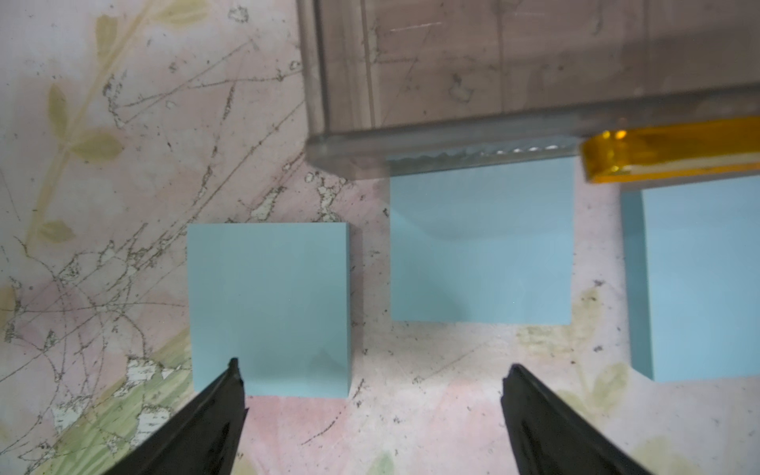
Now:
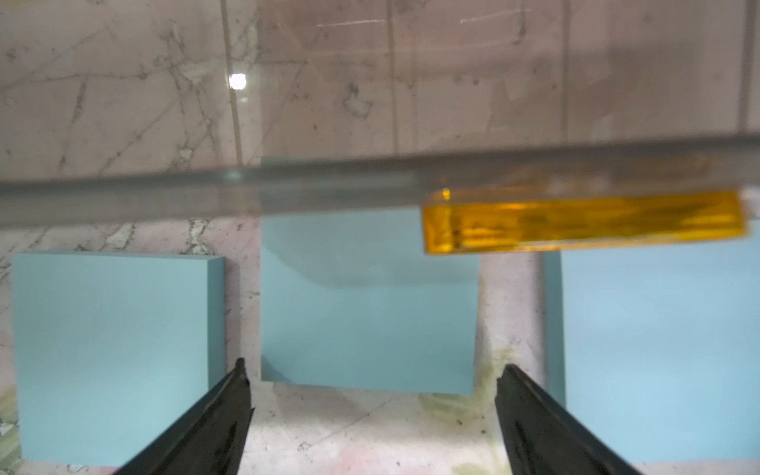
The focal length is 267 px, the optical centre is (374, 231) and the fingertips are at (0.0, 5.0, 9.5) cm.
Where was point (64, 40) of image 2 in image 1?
[217, 53]
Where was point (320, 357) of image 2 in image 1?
[439, 299]
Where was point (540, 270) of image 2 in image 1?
[620, 222]
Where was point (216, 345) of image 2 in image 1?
[348, 296]
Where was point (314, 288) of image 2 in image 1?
[434, 242]
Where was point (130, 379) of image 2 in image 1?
[280, 324]
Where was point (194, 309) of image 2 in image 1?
[335, 264]
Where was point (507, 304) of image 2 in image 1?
[591, 253]
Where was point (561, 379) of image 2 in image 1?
[646, 311]
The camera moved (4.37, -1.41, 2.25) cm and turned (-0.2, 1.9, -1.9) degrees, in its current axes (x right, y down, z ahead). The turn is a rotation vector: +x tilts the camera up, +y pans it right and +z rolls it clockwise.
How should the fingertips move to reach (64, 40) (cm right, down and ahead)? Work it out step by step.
In image 1: (217, 53)
Lens distortion: small
Corrected for the turn = (217, 53) rotated by (0.2, -1.9, 1.9) degrees = (211, 43)
Disparity in x = 211 - 64 = 147 px
Pixels from centre = 211 - 374 = -163 px
Depth = (focal length · move right - pixels from centre · move ahead) / disparity = (267 · 4.37 - (-163) · 2.25) / 147 = (1166.79 - (-366.75)) / 147 = 1533.54 / 147 = 10.4 cm
Right of the camera ≈ -12.1 cm
Down from the camera ≈ -6.9 cm
From the fingertips = (right, down, depth) - fingertips = (-12.1, -6.9, 10.4) - (0.0, 5.0, 9.5) = (-12.1, -11.9, 0.9) cm
Between the fingers? no
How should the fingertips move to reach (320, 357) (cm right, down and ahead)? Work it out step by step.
In image 1: (439, 299)
Lens distortion: small
Corrected for the turn = (439, 299) rotated by (0.2, -1.9, 1.9) degrees = (427, 299)
Disparity in x = 427 - 320 = 107 px
Pixels from centre = 427 - 374 = 53 px
Depth = (focal length · move right - pixels from centre · move ahead) / disparity = (267 · 4.37 - 53 · 2.25) / 107 = (1166.79 - 119.25) / 107 = 1047.54 / 107 = 9.8 cm
Right of the camera ≈ -2.0 cm
Down from the camera ≈ 4.3 cm
From the fingertips = (right, down, depth) - fingertips = (-2.0, 4.3, 9.8) - (0.0, 5.0, 9.5) = (-2.0, -0.7, 0.3) cm
Between the fingers? maybe
